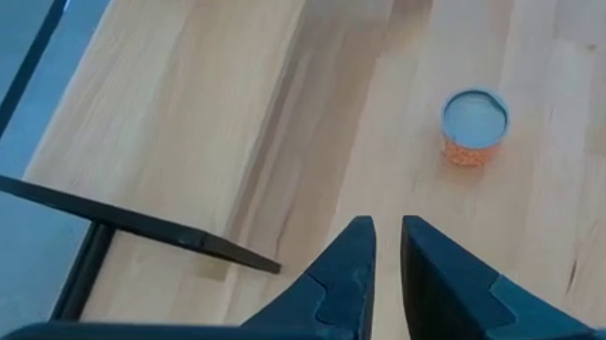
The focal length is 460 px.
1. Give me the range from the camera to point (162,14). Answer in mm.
Estimated at 431 millimeters.
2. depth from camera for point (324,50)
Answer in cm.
Around 55.6 centimeters.
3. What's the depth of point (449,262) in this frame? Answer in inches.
Approximately 3.1 inches.
